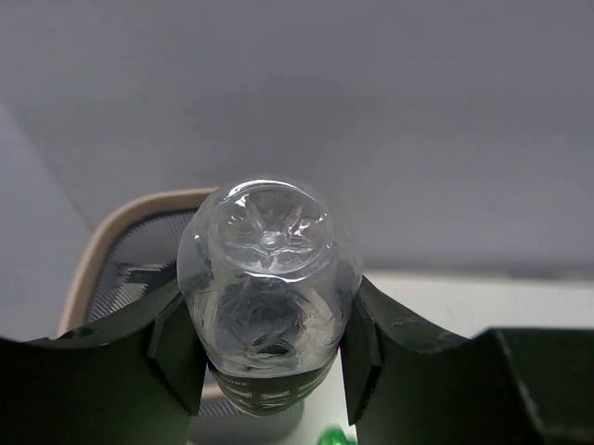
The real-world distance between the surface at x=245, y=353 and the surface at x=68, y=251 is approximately 72.9 centimeters.
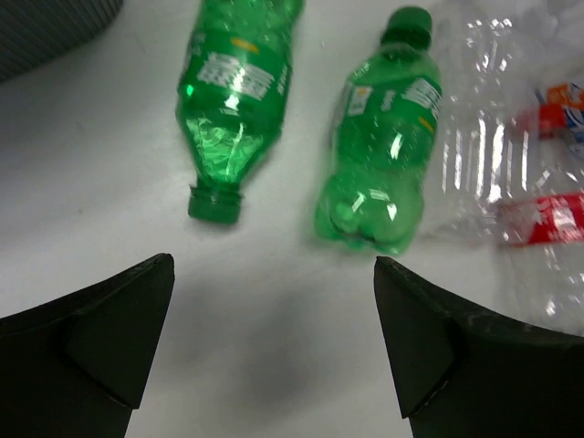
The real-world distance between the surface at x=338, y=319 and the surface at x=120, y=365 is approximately 17.3 centimeters.
